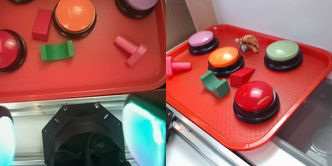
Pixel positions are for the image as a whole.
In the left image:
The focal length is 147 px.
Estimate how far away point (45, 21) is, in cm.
29.1
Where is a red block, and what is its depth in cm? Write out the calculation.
Position in the image: (42, 24)
Endpoints: (38, 40), (44, 9)
Size in the image = sqrt((44 - 38)^2 + (40 - 9)^2) = 32 px
Physical size ≈ 6.4 cm
Distance from the camera = focal length * physical size / size in the image = 147 * 6.4 / 32 = 29.4 cm
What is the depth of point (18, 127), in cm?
28.7
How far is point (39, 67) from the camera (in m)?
0.30
